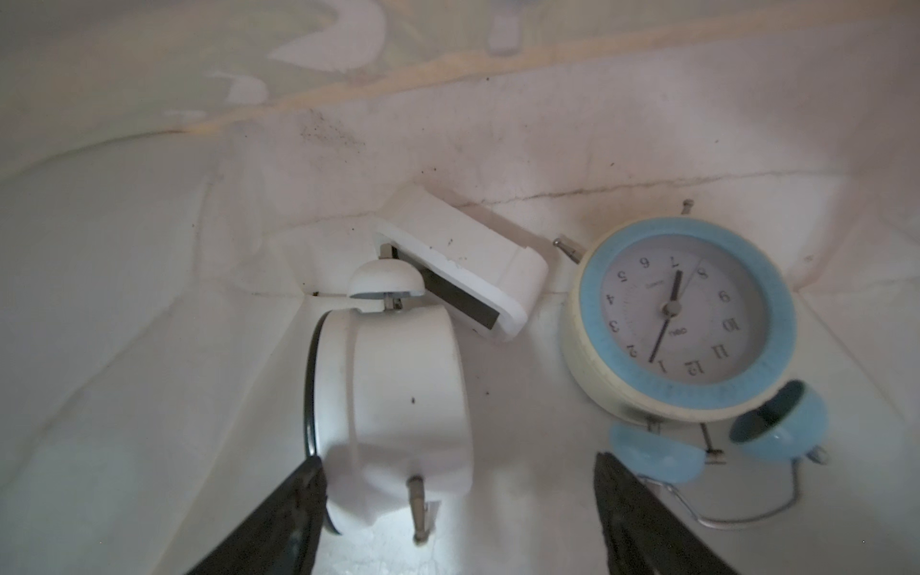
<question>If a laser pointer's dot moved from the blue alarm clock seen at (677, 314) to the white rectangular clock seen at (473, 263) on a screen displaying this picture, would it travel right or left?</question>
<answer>left</answer>
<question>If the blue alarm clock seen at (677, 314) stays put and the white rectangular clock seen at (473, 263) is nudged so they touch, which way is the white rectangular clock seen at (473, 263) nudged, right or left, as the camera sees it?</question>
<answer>right</answer>
